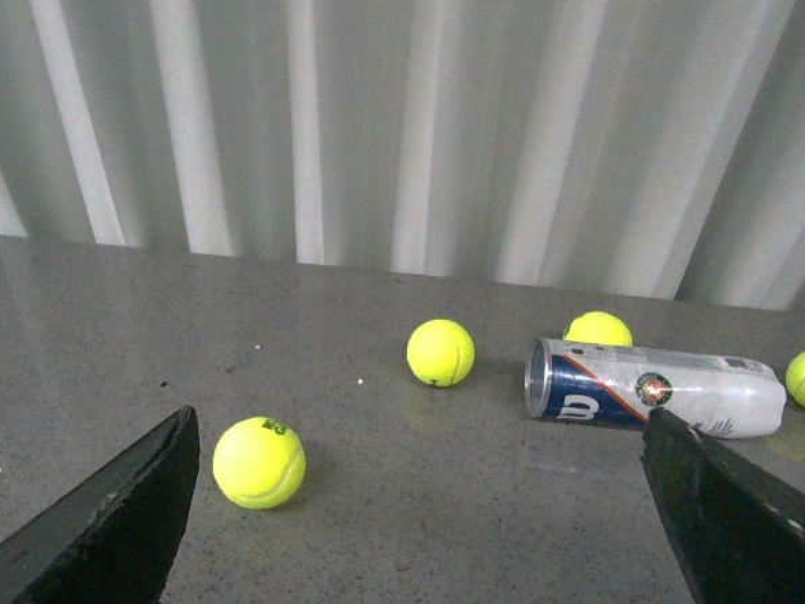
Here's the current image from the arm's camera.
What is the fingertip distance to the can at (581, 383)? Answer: 0.413 metres
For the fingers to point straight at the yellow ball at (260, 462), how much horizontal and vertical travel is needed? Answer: left 0.082 metres; down 0.205 metres
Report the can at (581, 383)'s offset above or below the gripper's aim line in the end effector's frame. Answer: down 0.217 metres
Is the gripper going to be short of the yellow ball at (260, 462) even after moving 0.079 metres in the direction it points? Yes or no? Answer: yes
